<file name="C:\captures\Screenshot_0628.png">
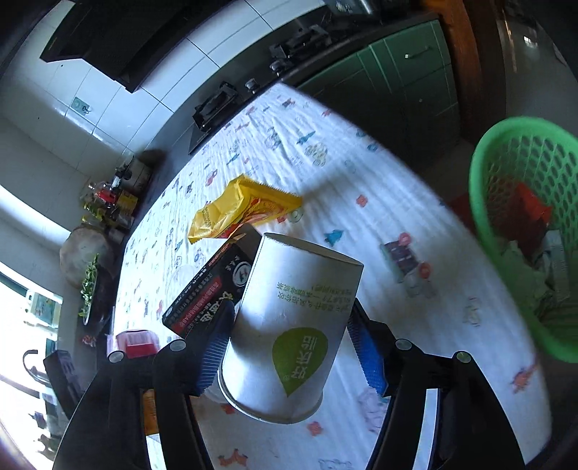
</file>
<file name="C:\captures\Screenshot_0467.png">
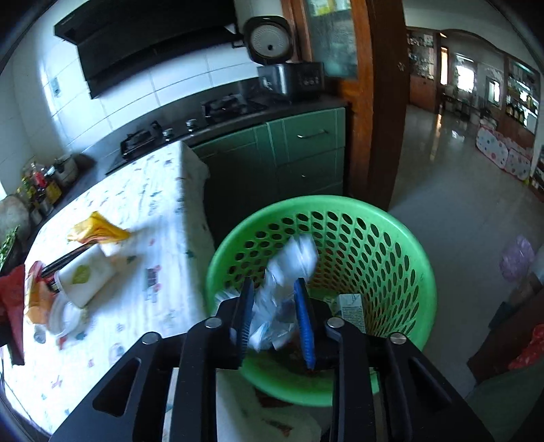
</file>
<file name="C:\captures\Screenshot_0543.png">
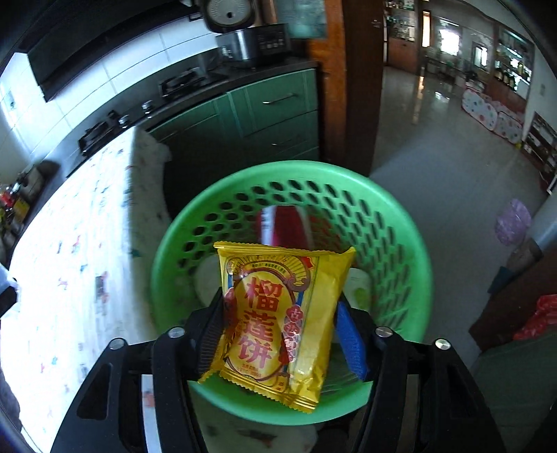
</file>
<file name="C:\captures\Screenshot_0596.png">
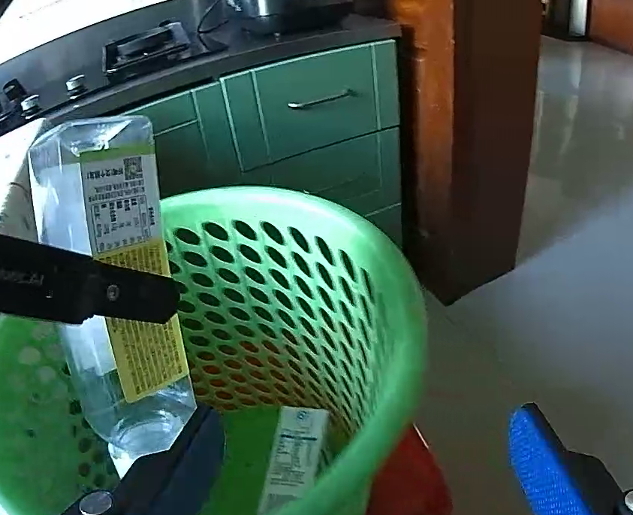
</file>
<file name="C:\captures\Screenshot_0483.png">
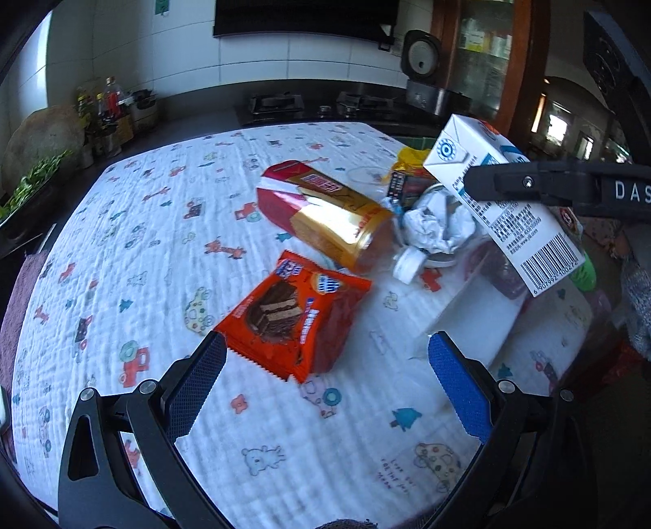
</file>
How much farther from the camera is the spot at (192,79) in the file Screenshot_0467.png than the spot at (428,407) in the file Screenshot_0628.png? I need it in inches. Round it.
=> 31 inches
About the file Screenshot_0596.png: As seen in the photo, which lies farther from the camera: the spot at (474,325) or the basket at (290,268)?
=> the spot at (474,325)
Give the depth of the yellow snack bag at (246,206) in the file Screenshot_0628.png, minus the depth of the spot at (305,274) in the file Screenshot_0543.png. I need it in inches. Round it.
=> 3 inches
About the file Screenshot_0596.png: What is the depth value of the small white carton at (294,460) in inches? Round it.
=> approximately 14 inches
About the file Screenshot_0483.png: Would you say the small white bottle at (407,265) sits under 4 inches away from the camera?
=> no
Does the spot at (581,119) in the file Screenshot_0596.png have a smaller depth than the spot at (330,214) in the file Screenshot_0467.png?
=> no
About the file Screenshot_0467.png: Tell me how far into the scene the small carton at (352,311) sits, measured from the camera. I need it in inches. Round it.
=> approximately 12 inches
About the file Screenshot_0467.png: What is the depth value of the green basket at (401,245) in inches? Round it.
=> approximately 10 inches
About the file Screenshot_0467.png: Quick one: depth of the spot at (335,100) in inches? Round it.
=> approximately 31 inches
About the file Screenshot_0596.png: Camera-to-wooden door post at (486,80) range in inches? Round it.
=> approximately 36 inches
